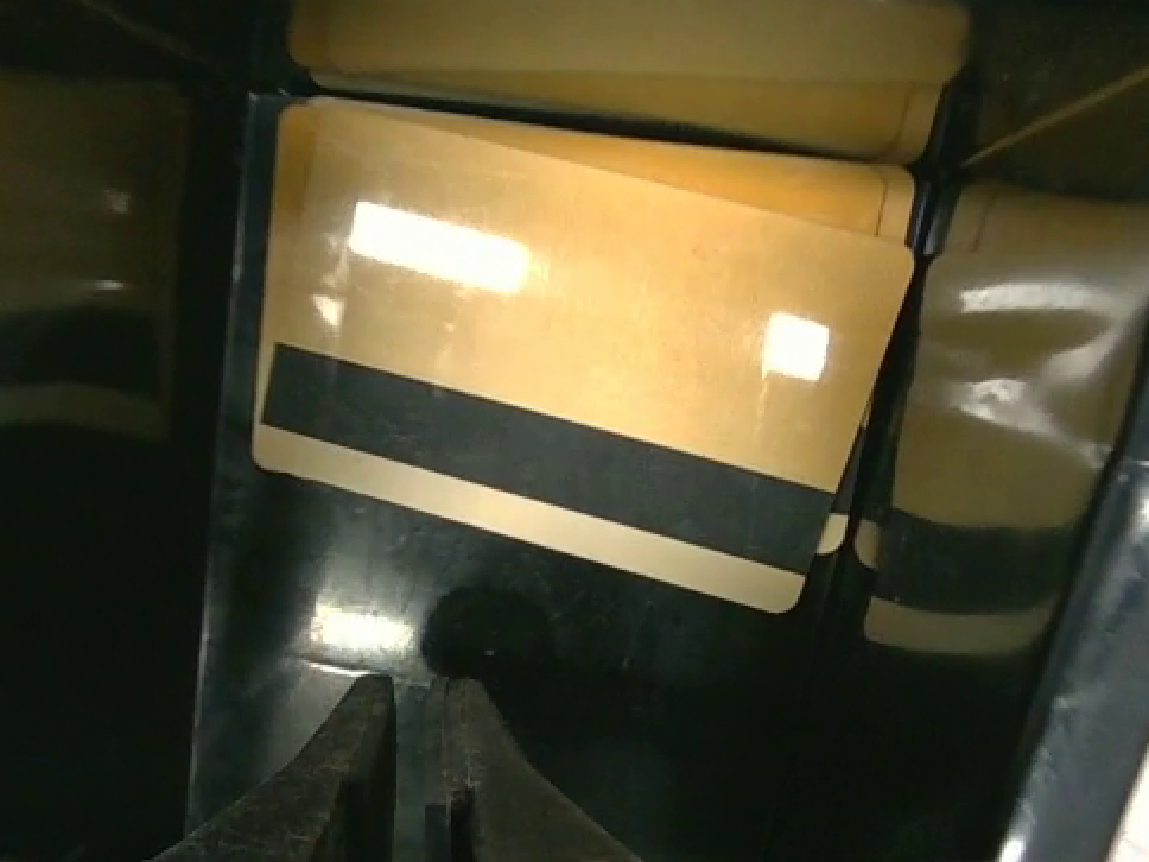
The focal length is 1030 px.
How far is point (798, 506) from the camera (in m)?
0.153
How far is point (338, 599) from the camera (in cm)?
17.3
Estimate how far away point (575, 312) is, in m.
0.151
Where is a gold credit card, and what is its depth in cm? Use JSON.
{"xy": [578, 324], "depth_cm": 15.2}
